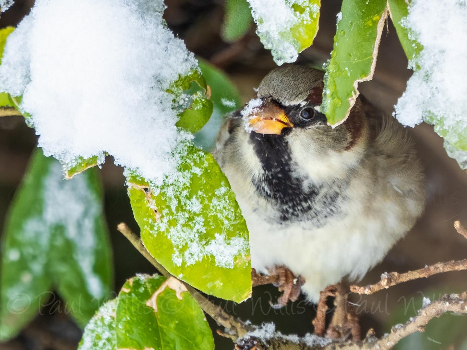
Measure the width of the house sparrow at (x=319, y=182) from the image. Report lengths in inches. Tell me briefly.

The house sparrow at (x=319, y=182): about 2.7 inches.

Can you estimate how wide the green leaf at (x=196, y=226) actually is in inches? Tell me briefly.

Something like 1.1 inches.

The thin twig at (x=200, y=300) or the green leaf at (x=196, y=226), which one's closer? Tell me briefly.

The green leaf, it seems.

Looking at this photo, what's the depth of the house sparrow at (x=319, y=182) in inches? Tell me briefly.

Somewhere near 9.8 inches.

